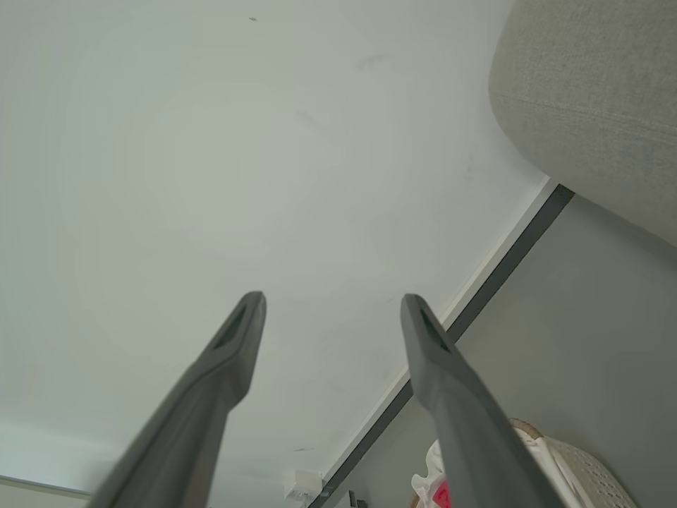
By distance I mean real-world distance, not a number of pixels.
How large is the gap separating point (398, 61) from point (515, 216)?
345mm

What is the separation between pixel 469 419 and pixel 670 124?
230mm

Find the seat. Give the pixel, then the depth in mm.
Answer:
(649, 106), 202 mm

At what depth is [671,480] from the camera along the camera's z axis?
34.9 centimetres

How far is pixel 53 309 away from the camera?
2.115ft

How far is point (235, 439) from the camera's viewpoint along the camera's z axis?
881 millimetres

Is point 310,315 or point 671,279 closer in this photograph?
point 671,279

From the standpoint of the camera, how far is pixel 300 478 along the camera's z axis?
3.130 ft

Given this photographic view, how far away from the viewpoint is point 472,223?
64.0 centimetres

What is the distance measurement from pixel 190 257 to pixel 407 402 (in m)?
0.633

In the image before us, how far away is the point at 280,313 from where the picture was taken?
2.289ft

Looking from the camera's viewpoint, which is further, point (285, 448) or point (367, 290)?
point (285, 448)

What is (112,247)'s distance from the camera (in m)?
0.599

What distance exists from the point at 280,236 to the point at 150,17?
348mm

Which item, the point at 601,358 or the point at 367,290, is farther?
the point at 367,290

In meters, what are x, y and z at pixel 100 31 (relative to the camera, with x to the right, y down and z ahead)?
(-0.313, -0.293, 0.456)

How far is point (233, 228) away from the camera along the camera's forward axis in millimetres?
604

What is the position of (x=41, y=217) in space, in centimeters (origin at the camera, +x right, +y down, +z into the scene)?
(-49.5, -6.1, 56.2)
